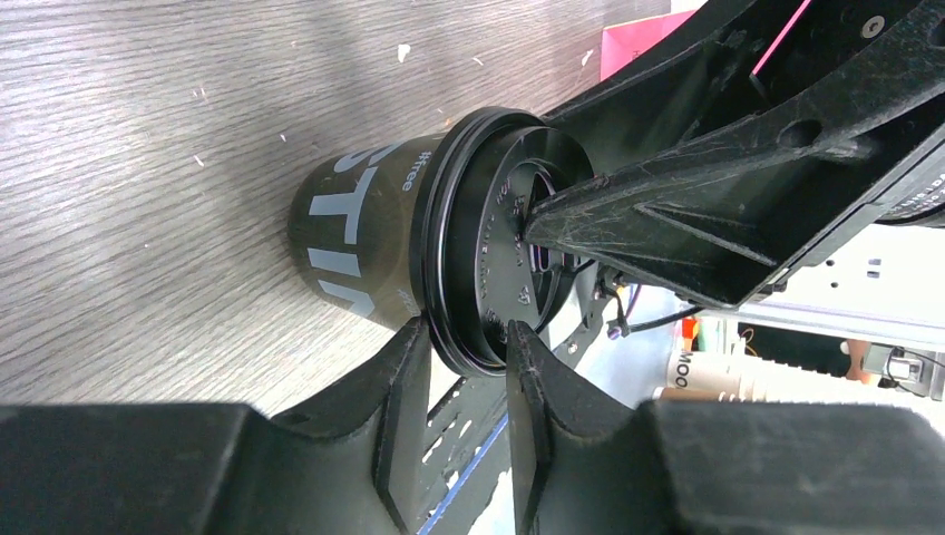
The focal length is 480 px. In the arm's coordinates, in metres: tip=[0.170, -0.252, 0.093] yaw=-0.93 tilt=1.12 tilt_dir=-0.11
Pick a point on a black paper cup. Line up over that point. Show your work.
Black paper cup: pixel (346, 229)
Spot straight below the gripper: (349, 305)
Gap right in the image ≈ -0.009 m
Gap up in the image ≈ 0.029 m
Image right, in the arm's axes = (cos(yaw), sin(yaw)) = (cos(-0.93), sin(-0.93)) = (0.598, -0.802)
Image up, in the arm's axes = (-sin(yaw), cos(yaw)) = (0.802, 0.598)
Move = gap right · image right + gap up · image up = -0.009 · (0.598, -0.802) + 0.029 · (0.802, 0.598) = (0.018, 0.025) m
Target = tip + move = (0.170, -0.252) + (0.018, 0.025) = (0.188, -0.227) m
Length of the move = √(0.018² + 0.025²) = 0.031 m
Already lined up (within 0.02 m)? 0.031 ≥ 0.02, so no
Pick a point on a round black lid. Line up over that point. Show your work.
Round black lid: pixel (490, 255)
Spot straight below the gripper: (349, 305)
Gap right in the image ≈ -0.002 m
Gap up in the image ≈ 0.023 m
Image right, in the arm's axes = (cos(yaw), sin(yaw)) = (cos(-0.93), sin(-0.93)) = (0.598, -0.802)
Image up, in the arm's axes = (-sin(yaw), cos(yaw)) = (0.802, 0.598)
Move = gap right · image right + gap up · image up = -0.002 · (0.598, -0.802) + 0.023 · (0.802, 0.598) = (0.017, 0.015) m
Target = tip + move = (0.170, -0.252) + (0.017, 0.015) = (0.187, -0.237) m
Length of the move = √(0.017² + 0.015²) = 0.023 m
Already lined up (within 0.02 m)? 0.023 ≥ 0.02, so no
